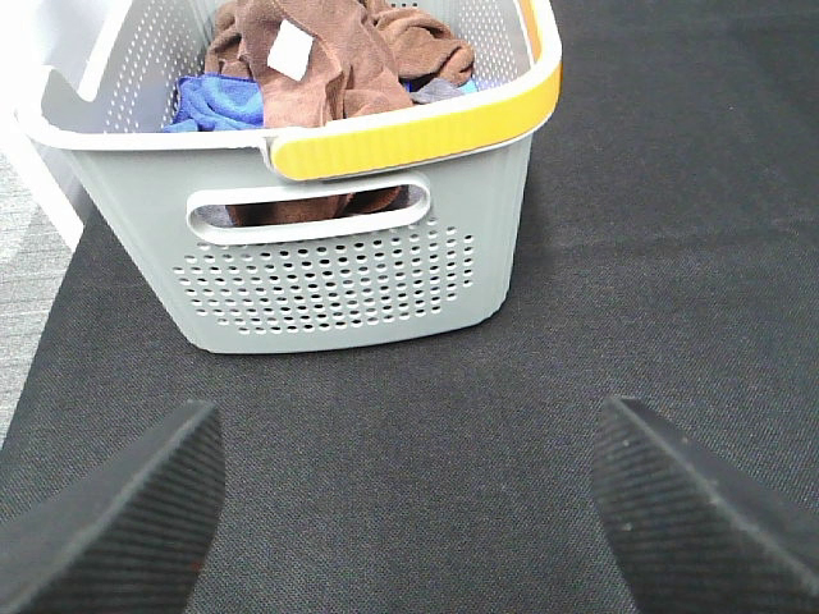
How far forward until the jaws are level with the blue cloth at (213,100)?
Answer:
Roughly 40 centimeters.
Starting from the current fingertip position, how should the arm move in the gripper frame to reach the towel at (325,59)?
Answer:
5 centimeters to the left, 6 centimeters up, 39 centimeters forward.
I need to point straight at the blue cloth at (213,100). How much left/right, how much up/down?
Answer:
14 centimeters to the left, 3 centimeters up.
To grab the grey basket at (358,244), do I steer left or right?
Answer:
Left.
